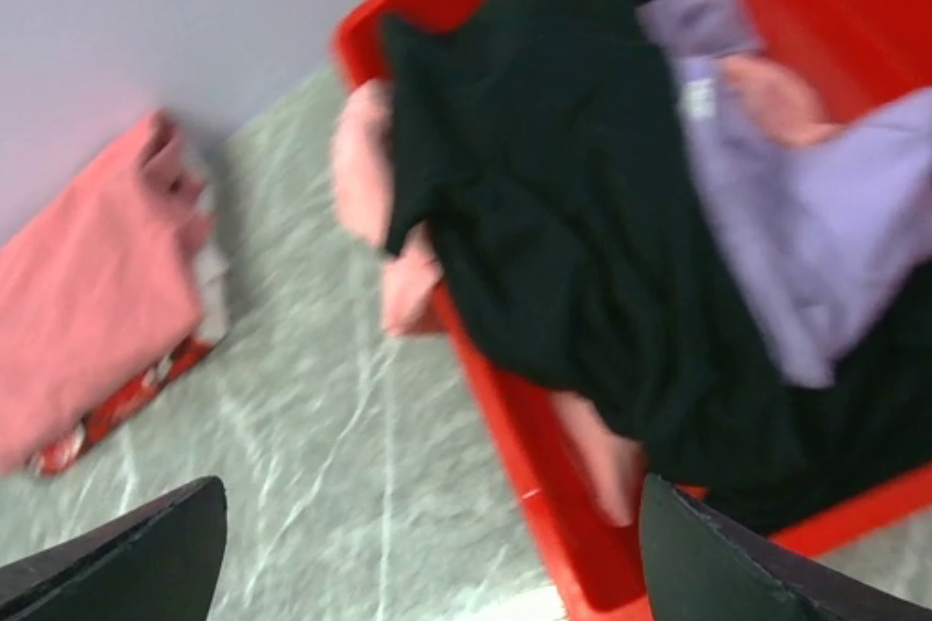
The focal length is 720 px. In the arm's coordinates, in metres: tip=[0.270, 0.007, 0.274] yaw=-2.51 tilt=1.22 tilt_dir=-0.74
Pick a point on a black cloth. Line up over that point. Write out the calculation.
Black cloth: at (539, 154)
Spot straight below the gripper: (690, 575)
Gap right in the image: about -0.033 m
Gap up in the image: about 0.195 m
Image right, in the arm's axes = (cos(yaw), sin(yaw)) = (cos(-2.51), sin(-2.51)) = (-0.807, -0.590)
Image up, in the arm's axes = (-sin(yaw), cos(yaw)) = (0.590, -0.807)
Move = gap right * image right + gap up * image up = -0.033 * (-0.807, -0.590) + 0.195 * (0.590, -0.807) = (0.142, -0.138) m
Goal = tip + move = (0.270, 0.007) + (0.142, -0.138) = (0.412, -0.131) m
Distance to move = sqrt(0.142^2 + (-0.138)^2) = 0.198 m
Lined up already (within 0.02 m)? 0.198 >= 0.02, so no
